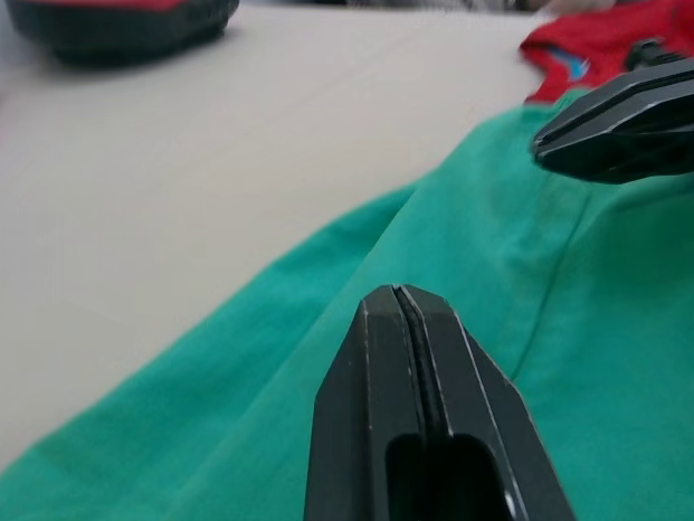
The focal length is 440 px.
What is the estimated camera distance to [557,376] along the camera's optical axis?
0.129 meters

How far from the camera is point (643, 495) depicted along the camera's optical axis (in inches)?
4.21

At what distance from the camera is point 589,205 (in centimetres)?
17.1

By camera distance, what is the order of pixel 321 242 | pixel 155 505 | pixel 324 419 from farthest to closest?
pixel 321 242
pixel 155 505
pixel 324 419

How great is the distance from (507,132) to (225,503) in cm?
19.4

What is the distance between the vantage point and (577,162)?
0.141 meters

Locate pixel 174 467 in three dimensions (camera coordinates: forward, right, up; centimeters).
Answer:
(12.2, -4.8, -5.8)

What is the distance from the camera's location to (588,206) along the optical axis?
170 millimetres

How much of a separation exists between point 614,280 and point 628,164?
38 mm

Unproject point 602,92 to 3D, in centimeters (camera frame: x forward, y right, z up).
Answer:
(14.3, 8.4, 5.5)

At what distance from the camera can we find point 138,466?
0.123m

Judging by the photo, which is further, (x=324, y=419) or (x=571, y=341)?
(x=571, y=341)

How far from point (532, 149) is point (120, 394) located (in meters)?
0.154

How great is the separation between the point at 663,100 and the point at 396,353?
125mm

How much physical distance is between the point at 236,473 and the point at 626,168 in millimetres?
149

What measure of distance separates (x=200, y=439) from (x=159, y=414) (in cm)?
1.6

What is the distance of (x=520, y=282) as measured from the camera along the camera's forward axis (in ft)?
0.471

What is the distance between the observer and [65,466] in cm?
12.4

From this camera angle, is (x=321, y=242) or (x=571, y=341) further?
(x=321, y=242)

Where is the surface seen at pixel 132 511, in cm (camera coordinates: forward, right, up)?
(11.5, -5.6, -6.6)

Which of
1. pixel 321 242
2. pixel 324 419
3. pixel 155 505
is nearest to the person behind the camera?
pixel 324 419

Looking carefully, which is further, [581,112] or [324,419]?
[581,112]

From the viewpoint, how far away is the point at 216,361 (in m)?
0.142
